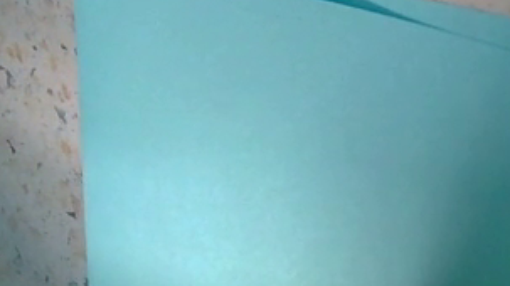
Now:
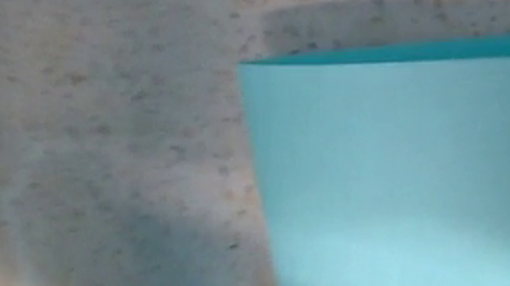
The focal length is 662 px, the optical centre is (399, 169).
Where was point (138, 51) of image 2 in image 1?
out of view
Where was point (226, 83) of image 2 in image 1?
out of view
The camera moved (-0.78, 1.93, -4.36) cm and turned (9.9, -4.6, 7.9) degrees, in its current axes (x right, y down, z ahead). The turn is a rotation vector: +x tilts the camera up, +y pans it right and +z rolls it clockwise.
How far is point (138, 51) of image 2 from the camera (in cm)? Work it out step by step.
In image 1: out of view, so can't triangulate
Depth: about 18.1 cm
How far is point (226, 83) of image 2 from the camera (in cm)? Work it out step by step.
In image 1: out of view, so can't triangulate
Depth: about 16.3 cm
